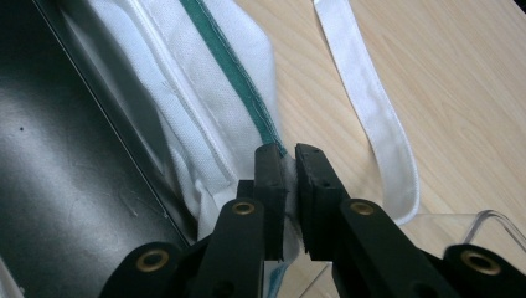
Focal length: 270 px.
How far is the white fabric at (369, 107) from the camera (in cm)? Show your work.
Actual size ≈ 2.6 cm
Endpoints: (356, 112), (389, 101)
Size in pixels = √((389 - 356)² + (112 - 101)²) = 35 px
Distance = focal length × actual size / size in pixels = 270 × 2.6 / 35 = 20.1 cm
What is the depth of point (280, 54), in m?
0.194
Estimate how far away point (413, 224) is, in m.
0.188
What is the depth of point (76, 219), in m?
0.089
